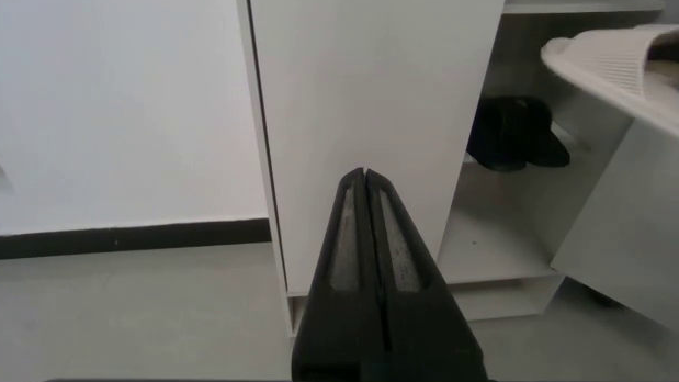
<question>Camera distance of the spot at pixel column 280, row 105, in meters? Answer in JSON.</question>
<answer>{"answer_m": 0.355}</answer>
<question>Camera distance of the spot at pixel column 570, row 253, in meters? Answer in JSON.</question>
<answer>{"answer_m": 0.575}</answer>
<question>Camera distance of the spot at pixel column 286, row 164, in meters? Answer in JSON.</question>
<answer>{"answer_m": 0.397}</answer>
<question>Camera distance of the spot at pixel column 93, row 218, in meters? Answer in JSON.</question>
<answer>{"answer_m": 0.736}</answer>
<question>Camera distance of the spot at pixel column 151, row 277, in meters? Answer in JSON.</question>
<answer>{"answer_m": 0.744}</answer>
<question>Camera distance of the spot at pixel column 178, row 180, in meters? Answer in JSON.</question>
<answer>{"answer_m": 0.706}</answer>
